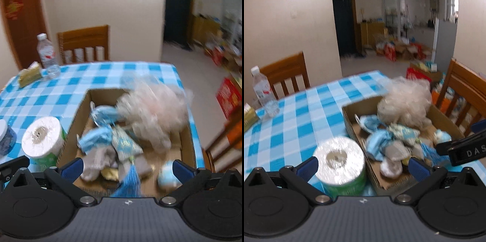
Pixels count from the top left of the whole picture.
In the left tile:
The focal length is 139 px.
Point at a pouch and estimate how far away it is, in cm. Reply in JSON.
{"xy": [125, 145], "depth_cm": 25.8}
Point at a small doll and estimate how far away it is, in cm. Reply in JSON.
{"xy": [168, 178], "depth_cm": 22.3}
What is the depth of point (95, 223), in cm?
4.6
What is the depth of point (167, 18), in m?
2.594
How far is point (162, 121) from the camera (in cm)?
25.1
